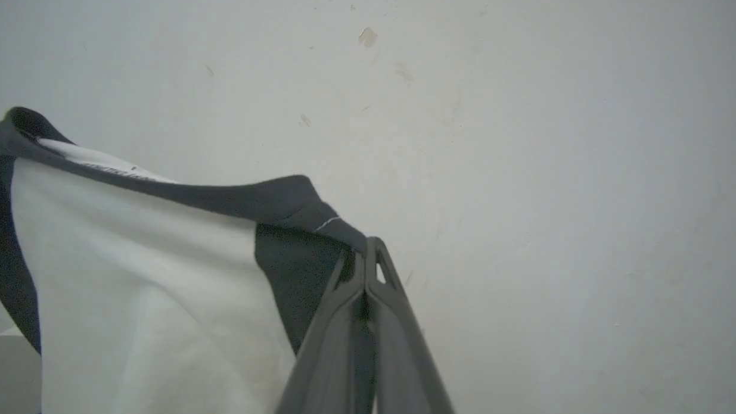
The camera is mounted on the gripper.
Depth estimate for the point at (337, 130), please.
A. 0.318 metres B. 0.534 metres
A
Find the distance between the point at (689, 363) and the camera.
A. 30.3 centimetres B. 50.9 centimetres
A
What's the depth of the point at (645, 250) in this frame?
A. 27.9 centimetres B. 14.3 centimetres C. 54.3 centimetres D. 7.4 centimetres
A
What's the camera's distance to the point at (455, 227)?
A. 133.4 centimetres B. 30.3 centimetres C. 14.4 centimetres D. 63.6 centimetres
B
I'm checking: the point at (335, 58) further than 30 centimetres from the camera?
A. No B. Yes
B
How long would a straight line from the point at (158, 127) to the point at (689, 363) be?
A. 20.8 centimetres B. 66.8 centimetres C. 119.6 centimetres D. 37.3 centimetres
B
